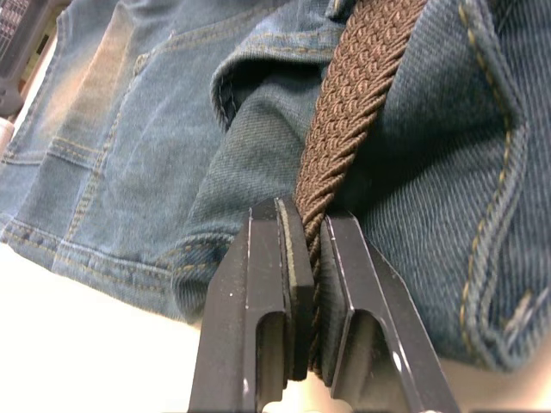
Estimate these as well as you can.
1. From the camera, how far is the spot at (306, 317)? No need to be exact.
About 66 millimetres.
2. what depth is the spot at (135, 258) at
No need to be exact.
About 156 millimetres.
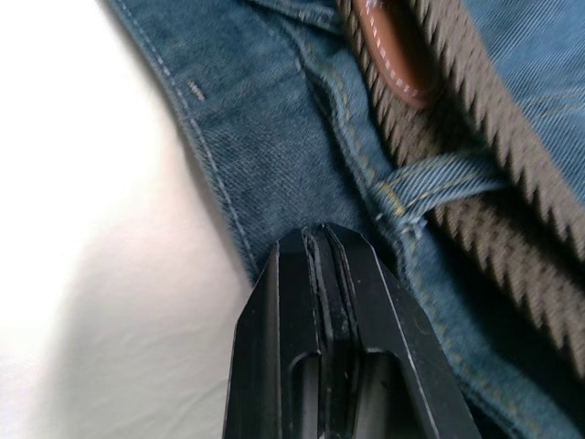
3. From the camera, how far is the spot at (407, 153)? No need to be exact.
About 95 millimetres.
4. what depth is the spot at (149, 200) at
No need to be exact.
About 102 millimetres.
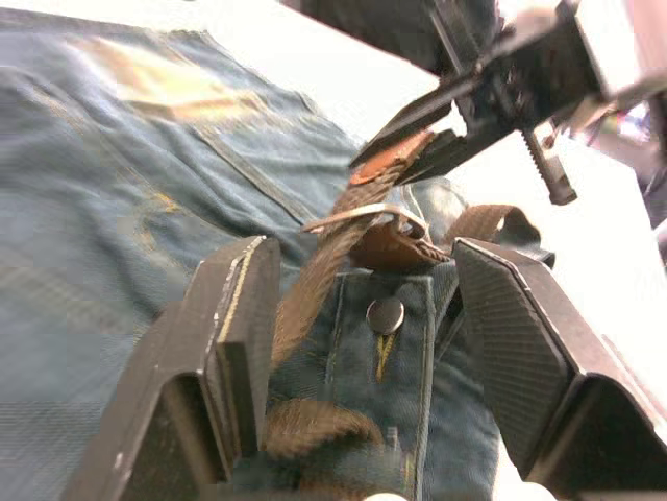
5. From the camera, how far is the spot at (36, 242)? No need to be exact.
About 199 millimetres.
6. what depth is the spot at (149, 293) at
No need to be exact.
About 195 millimetres.
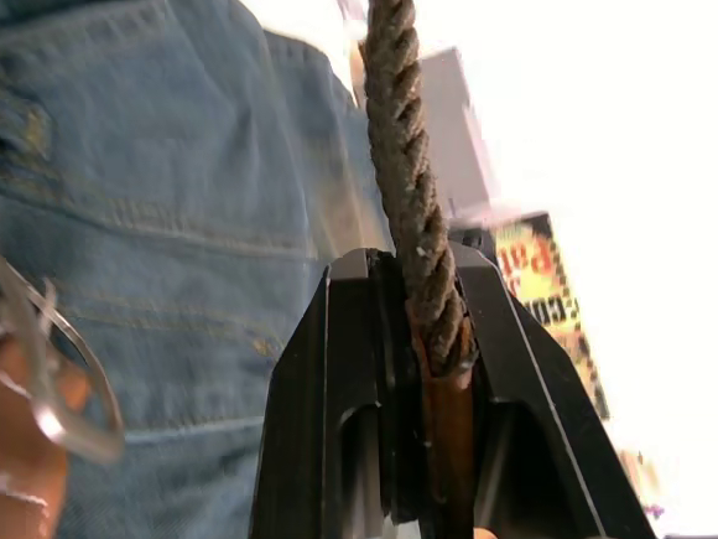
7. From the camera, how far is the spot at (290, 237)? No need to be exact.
About 282 millimetres.
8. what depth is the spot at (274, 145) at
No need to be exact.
About 305 millimetres.
